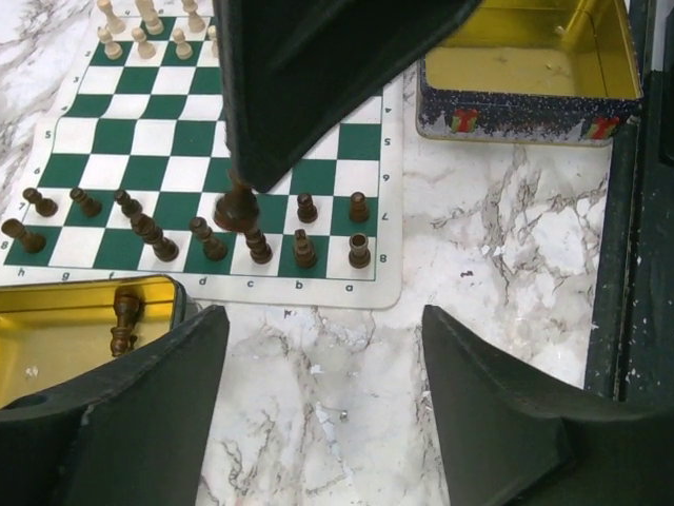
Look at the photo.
sensor-to-gold tin at (0, 337) distance: 33.9 cm
depth of the spot at (113, 327): 33.7 cm
nearest pick (the spot at (98, 65), the spot at (549, 219)): The spot at (549, 219)
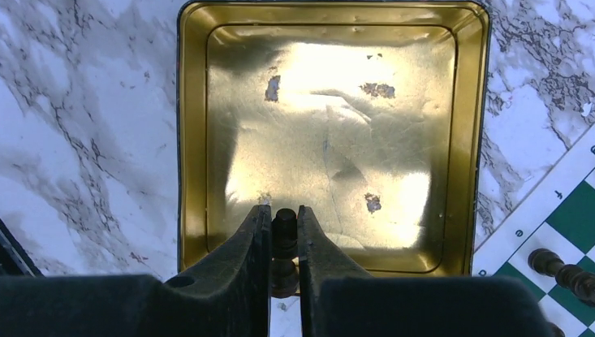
sensor-to-gold tin at (193, 134) distance: 22.2 cm
depth of the spot at (384, 260): 25.2 cm
nearest pick (the spot at (44, 261), the spot at (506, 52)): The spot at (506, 52)
